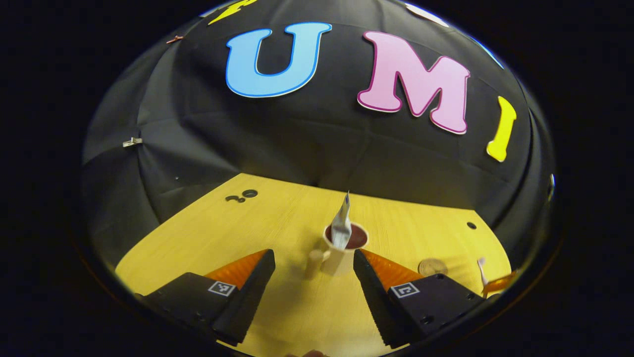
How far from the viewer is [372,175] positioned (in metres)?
0.459

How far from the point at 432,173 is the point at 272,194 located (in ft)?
1.654

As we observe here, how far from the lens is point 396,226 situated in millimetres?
380

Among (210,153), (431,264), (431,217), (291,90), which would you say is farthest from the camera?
(210,153)

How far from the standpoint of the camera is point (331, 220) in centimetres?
39.0

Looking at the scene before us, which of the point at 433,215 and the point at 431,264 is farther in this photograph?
the point at 433,215

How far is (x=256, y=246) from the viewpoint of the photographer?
11.16 inches

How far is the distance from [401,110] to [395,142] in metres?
0.101

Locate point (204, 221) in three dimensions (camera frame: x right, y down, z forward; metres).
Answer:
(-0.278, 0.109, 0.311)

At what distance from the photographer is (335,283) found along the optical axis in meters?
0.224

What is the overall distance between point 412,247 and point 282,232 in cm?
31.8

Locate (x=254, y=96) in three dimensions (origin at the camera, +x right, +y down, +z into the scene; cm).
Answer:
(-17.5, -27.5, 36.1)

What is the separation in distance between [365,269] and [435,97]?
456 millimetres

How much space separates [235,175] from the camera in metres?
0.566

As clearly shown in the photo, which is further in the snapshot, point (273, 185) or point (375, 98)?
point (273, 185)

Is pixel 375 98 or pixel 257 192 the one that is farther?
pixel 257 192

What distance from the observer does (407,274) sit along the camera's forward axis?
84 mm

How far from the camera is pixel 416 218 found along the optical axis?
0.414 meters

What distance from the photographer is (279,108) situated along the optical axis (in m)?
0.387

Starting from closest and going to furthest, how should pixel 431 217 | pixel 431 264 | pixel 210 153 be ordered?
pixel 431 264, pixel 431 217, pixel 210 153

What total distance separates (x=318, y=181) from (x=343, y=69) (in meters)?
0.391

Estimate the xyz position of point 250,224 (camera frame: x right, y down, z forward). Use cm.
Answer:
(-15.4, 11.2, 33.9)

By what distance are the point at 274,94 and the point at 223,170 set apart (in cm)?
38.1
